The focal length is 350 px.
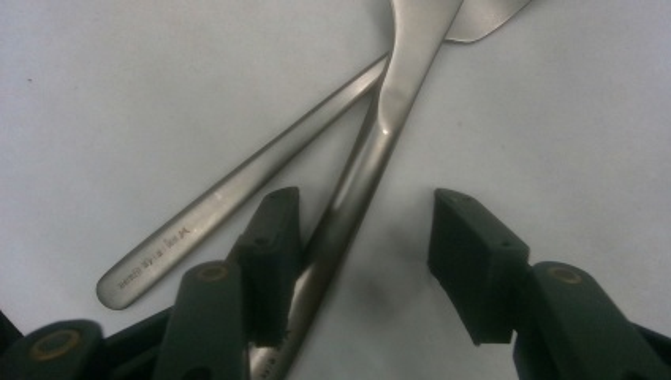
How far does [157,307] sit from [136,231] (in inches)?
1.01

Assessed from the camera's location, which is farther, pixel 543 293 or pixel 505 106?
pixel 505 106

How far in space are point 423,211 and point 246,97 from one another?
6.4 centimetres

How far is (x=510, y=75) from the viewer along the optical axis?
102 millimetres

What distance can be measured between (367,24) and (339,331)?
95mm

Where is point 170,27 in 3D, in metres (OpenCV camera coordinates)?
(-0.049, -0.049, 0.102)

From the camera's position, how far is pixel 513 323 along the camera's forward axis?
0.223 ft

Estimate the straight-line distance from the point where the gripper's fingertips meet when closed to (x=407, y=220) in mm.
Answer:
15

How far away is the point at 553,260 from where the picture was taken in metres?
0.11

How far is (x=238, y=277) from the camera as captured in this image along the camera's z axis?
62 mm

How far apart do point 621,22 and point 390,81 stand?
71 mm

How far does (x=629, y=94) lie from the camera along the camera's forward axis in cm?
10.2

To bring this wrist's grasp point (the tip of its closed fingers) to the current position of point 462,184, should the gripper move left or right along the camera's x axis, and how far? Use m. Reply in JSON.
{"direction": "right", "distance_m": 0.030}

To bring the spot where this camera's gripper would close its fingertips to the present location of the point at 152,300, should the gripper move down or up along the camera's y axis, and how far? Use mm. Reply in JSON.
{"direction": "down", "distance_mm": 29}

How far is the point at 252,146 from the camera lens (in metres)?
0.10

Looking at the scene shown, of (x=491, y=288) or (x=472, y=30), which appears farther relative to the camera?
(x=472, y=30)

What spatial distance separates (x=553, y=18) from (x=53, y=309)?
0.591ft

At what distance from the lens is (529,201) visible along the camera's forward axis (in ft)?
0.35

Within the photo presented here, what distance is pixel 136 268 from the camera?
0.11 m

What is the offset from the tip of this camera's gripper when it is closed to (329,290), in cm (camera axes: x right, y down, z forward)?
(-1.0, 2.5, -0.3)

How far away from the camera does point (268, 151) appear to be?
103 millimetres

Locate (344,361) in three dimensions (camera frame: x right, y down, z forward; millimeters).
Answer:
(3, 56, 111)

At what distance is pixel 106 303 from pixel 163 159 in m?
0.05

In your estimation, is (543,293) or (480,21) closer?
(543,293)

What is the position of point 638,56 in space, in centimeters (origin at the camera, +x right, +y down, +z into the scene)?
(9.0, -3.9, 10.1)
